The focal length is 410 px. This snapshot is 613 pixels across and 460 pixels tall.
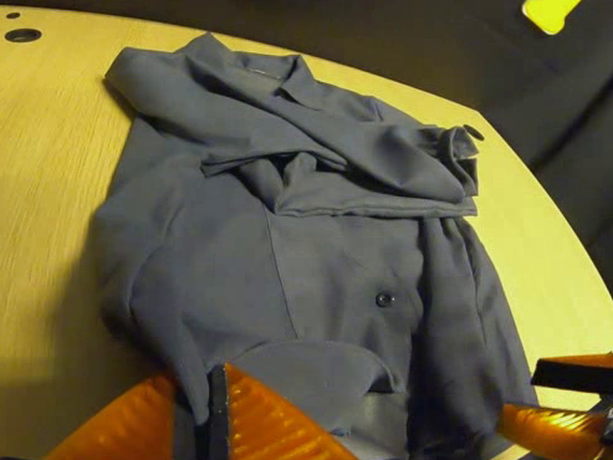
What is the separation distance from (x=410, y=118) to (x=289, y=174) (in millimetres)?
313

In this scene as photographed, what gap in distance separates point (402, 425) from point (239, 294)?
0.15 metres

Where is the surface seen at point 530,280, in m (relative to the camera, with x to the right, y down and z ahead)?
(0.279, 0.074, 0.431)

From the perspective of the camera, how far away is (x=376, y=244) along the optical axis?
350 mm

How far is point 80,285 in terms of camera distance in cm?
22.0

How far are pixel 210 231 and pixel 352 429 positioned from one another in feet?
0.61

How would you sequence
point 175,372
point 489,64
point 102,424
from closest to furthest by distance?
point 102,424, point 175,372, point 489,64

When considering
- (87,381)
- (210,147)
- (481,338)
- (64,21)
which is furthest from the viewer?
(64,21)

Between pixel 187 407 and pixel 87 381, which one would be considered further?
pixel 87 381

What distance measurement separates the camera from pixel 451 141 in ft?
1.42

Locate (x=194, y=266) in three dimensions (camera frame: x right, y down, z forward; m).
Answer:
(-0.074, 0.029, 0.260)

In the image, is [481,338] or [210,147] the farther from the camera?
[210,147]

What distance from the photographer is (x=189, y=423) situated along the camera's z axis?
0.338ft

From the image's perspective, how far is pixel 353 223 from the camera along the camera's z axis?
360mm

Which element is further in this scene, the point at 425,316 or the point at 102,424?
the point at 425,316

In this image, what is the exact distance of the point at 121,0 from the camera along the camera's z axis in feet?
1.57

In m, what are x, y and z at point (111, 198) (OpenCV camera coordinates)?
(-0.140, -0.025, 0.262)

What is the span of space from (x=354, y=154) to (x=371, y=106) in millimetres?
181

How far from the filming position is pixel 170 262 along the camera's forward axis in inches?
9.58

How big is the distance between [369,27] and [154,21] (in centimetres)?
36.8

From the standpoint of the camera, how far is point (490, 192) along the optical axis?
0.56 meters

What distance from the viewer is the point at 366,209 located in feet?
1.21

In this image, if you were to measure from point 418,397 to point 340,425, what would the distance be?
0.08 m
